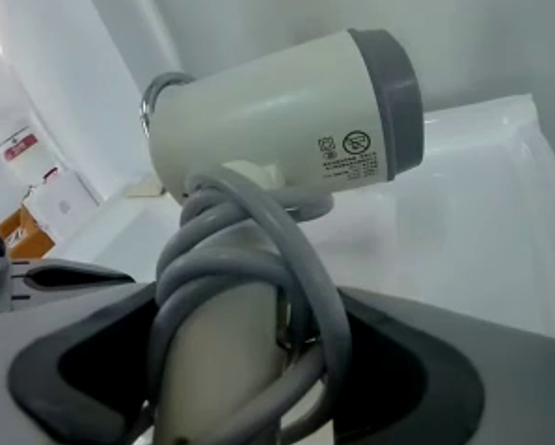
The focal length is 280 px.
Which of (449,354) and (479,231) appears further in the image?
(479,231)

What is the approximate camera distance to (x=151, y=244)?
2.250 ft

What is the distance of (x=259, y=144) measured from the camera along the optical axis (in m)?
0.11

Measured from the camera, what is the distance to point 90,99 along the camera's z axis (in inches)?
28.79

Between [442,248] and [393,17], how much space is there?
0.40 meters

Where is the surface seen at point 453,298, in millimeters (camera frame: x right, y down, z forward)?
(172, 81, 264)

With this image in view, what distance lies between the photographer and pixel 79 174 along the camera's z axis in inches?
49.97

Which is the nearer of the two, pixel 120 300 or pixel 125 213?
pixel 120 300

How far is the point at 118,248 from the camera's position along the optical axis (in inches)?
24.47

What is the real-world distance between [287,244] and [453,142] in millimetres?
417

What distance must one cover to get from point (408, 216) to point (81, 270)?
0.37 m

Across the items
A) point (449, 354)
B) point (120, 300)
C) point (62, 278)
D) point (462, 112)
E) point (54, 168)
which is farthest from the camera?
point (54, 168)

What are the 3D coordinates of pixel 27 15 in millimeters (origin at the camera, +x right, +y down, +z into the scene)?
(-874, -670, 571)

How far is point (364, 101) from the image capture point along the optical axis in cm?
10.2

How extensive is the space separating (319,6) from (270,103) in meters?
0.49

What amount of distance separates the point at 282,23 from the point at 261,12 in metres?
0.05

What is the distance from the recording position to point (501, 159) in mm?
333

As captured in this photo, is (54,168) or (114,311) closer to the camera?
(114,311)

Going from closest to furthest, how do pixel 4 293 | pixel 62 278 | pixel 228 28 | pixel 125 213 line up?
pixel 4 293 < pixel 62 278 < pixel 228 28 < pixel 125 213

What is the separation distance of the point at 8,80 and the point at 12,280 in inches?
63.56

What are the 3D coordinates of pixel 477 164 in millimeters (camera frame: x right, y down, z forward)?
(283, -67, 353)

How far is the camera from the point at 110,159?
93.8 cm

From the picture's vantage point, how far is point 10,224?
242.8cm
